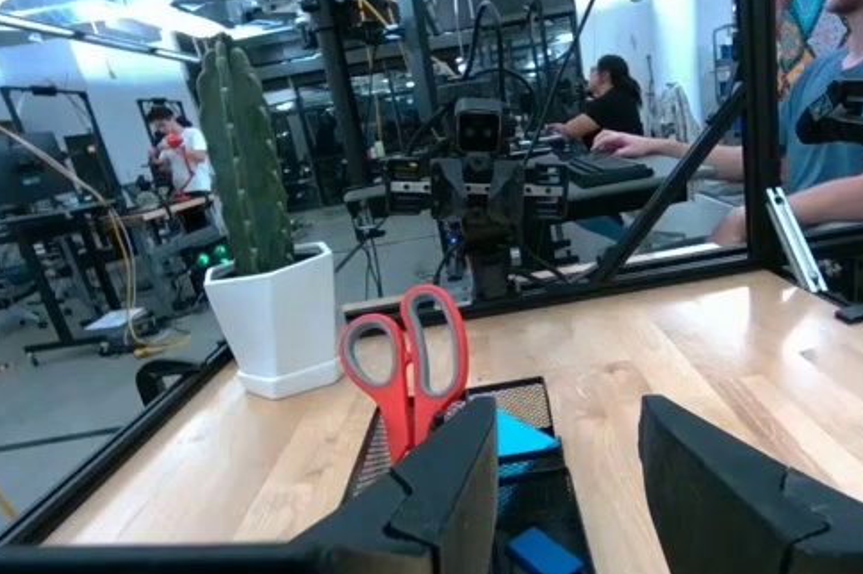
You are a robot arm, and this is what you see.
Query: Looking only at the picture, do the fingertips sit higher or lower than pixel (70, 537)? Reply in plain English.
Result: The fingertips are higher in the picture.
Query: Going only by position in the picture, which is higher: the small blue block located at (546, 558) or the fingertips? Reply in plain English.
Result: In the picture, the fingertips appear higher than the small blue block located at (546, 558).
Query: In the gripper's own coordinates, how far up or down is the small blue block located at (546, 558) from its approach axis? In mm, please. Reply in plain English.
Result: The up/down move of the end effector in its own frame that lines it up with the small blue block located at (546, 558) is 185 mm down.
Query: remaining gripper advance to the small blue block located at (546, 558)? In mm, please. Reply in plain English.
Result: The forward distance from the fingertips along the gripper's pointing direction to the small blue block located at (546, 558) is 161 mm.
